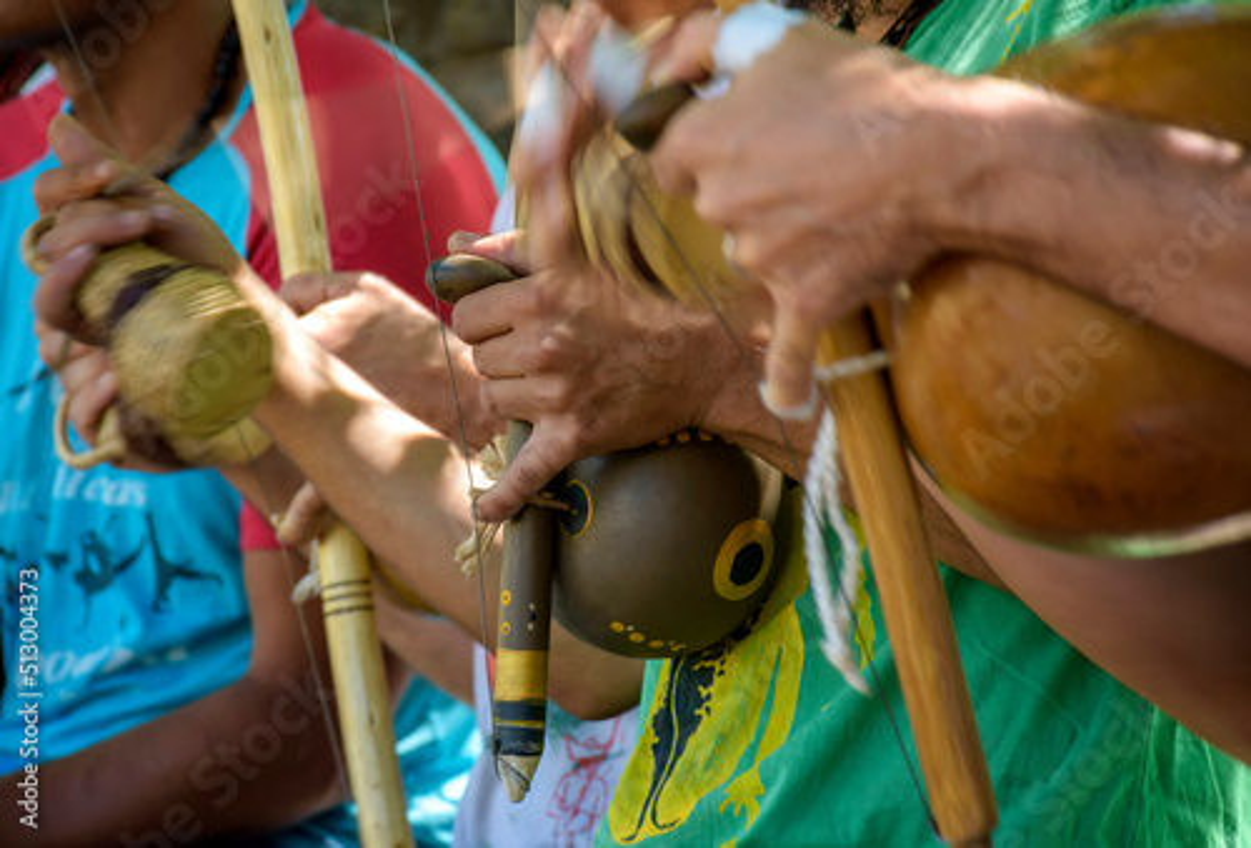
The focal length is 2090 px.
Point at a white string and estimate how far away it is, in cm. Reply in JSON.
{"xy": [821, 554], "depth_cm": 87.2}
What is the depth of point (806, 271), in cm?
80.4
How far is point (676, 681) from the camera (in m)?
1.22
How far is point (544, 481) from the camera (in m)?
1.10
